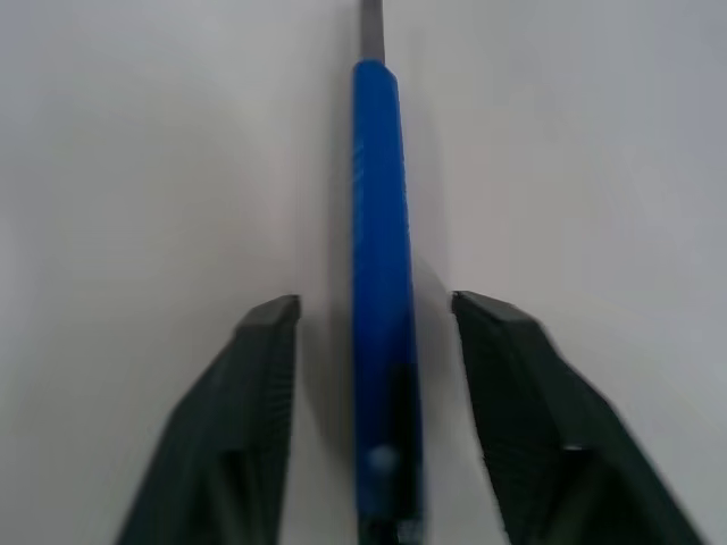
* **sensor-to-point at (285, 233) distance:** 0.107m
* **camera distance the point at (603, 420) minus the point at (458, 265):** -0.046m
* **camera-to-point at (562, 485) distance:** 0.061m
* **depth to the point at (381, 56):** 0.118m
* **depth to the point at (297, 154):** 0.113m
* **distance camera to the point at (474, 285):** 0.106m
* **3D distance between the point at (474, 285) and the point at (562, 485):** 0.052m
